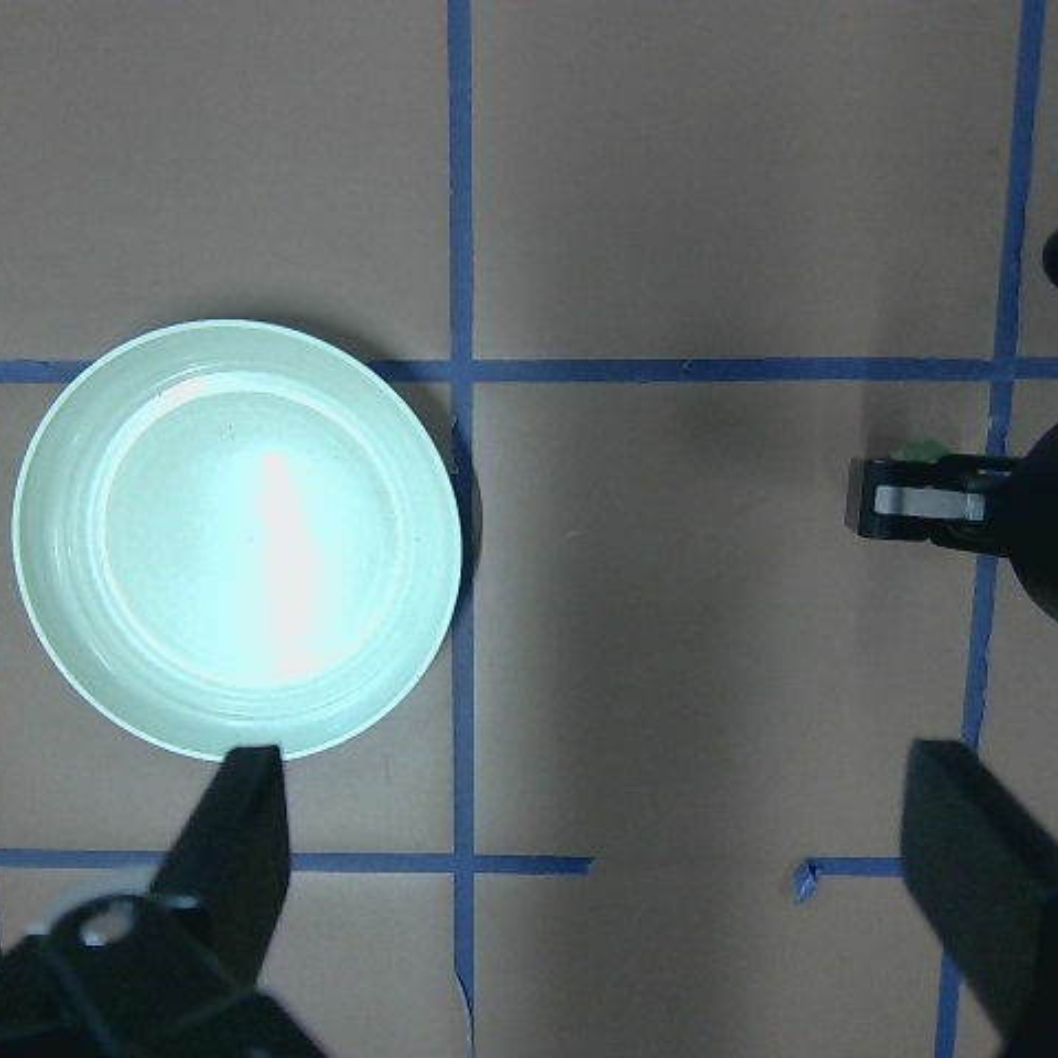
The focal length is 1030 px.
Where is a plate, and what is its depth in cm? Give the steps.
Location: (239, 530)
Edge pixels: (14, 540), (459, 540)
Span in pixels = 459 - 14 = 445 px
Physical span ≈ 19.7 cm
Depth = focal length · physical span / span in pixels = 1030 · 19.7 / 445 = 45.6 cm
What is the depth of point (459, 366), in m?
0.458
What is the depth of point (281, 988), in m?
0.517
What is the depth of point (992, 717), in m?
0.483
